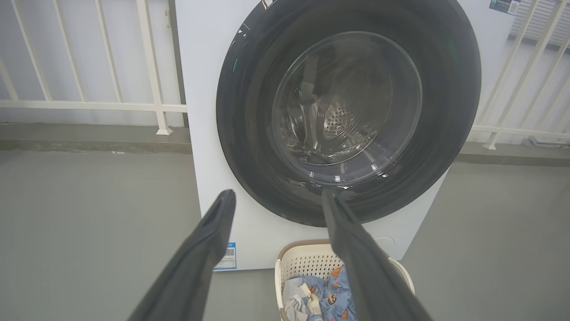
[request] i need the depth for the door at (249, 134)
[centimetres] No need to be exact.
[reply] 40cm or so.
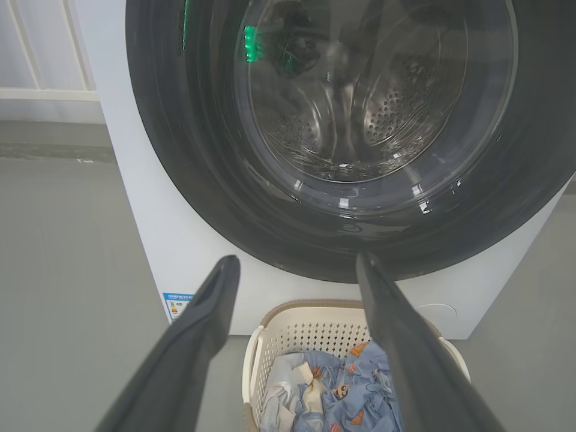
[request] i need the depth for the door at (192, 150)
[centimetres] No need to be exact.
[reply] 33cm or so.
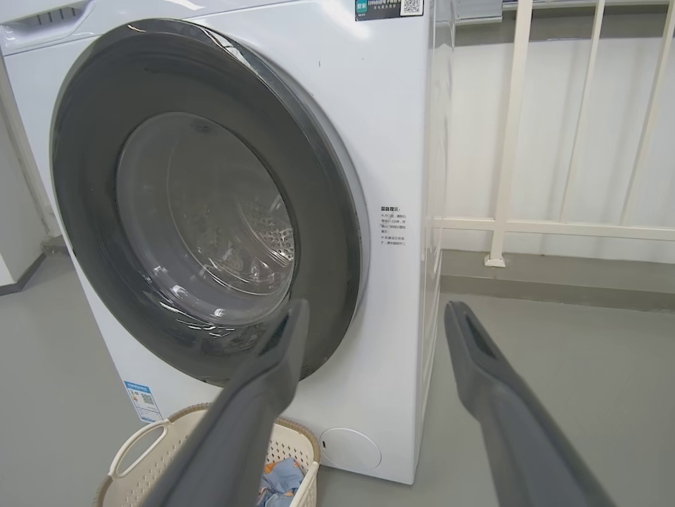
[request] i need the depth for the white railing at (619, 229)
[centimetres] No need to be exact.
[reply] 103cm or so.
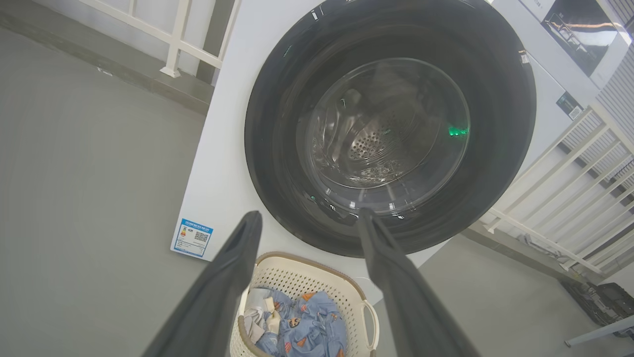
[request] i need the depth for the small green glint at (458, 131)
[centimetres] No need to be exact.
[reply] 43cm or so.
